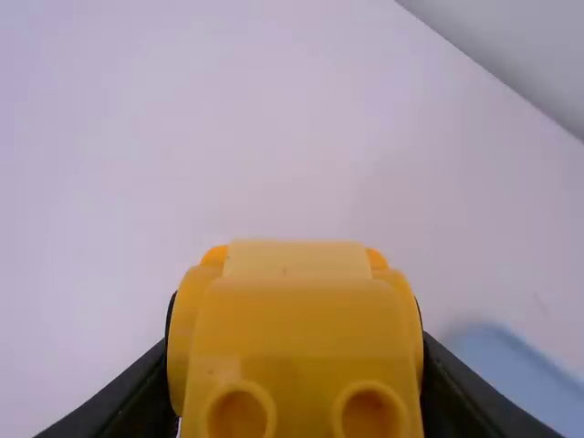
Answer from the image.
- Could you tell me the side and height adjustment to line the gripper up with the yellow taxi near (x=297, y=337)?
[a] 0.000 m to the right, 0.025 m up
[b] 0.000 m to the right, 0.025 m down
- a
